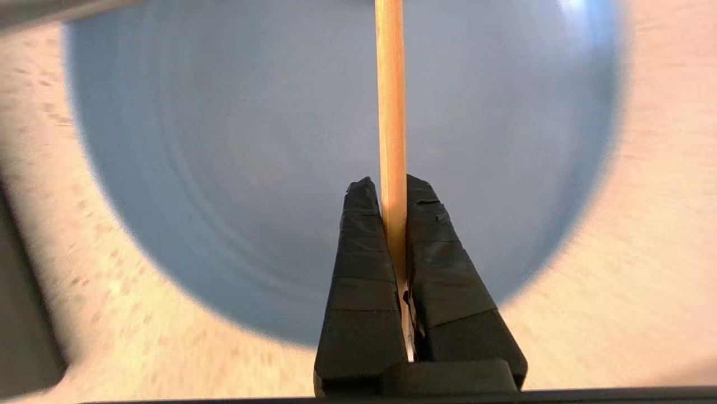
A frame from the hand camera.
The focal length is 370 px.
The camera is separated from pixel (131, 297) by 6.4 in.
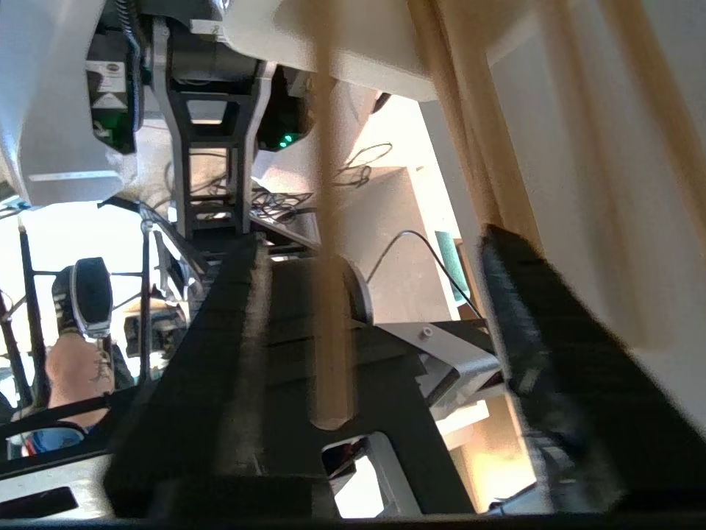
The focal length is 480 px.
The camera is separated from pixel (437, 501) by 14.3 in.
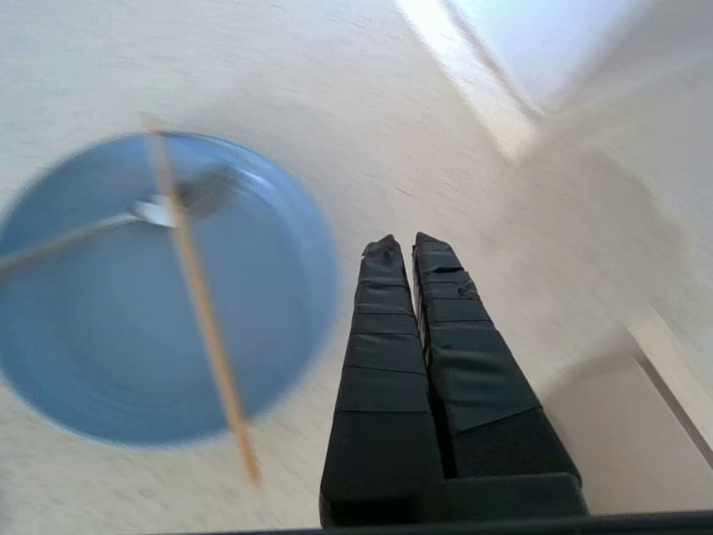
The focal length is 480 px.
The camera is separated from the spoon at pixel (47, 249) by 12.3 in.
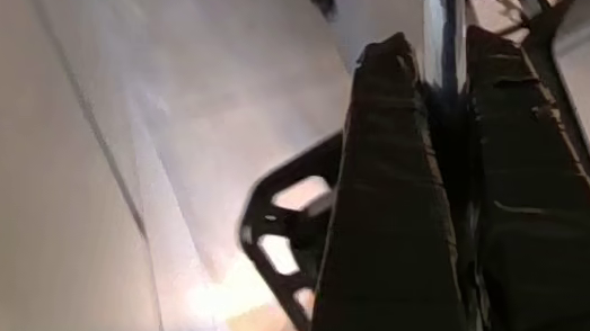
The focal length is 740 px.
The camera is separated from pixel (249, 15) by 47.9 in.
